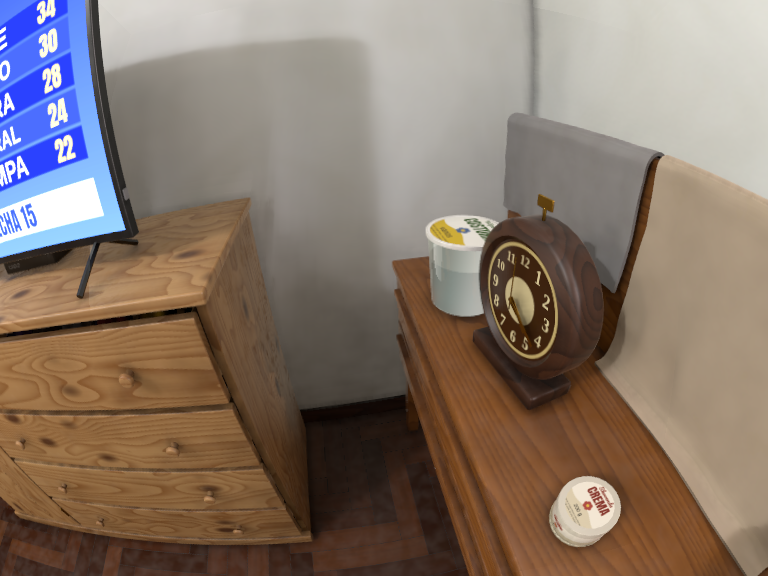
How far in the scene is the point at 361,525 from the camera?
102.4cm

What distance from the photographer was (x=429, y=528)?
3.288 ft

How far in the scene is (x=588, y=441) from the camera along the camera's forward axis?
19.07 inches

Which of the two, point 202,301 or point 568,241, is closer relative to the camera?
point 568,241

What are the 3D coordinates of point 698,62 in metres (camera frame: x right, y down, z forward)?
(0.520, -0.373, 0.383)

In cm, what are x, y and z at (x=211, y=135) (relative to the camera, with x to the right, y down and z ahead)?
(-44.5, -39.3, 84.3)

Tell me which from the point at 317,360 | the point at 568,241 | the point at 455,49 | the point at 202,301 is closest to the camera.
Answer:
the point at 568,241

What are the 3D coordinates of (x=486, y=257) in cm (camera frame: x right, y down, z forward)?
(17.5, -5.2, 62.2)

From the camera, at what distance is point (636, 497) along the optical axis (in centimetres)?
38.5

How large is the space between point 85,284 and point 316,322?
0.754 meters

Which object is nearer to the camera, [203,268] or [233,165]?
[203,268]

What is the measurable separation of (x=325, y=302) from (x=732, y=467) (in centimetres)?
109.0

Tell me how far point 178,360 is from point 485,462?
508mm

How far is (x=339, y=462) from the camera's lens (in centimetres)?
124.2

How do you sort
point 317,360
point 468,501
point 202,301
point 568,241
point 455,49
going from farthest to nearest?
point 317,360 > point 455,49 > point 468,501 > point 202,301 > point 568,241

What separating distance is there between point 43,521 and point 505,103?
2206mm

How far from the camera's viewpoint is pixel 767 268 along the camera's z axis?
27.3cm

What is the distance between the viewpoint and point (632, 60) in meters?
0.532

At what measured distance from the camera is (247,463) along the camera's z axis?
71.5cm

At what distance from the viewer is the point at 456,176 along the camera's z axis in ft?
3.342

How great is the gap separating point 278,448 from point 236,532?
0.323 meters

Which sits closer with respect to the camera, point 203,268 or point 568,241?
point 568,241

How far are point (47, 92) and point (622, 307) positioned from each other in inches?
42.14
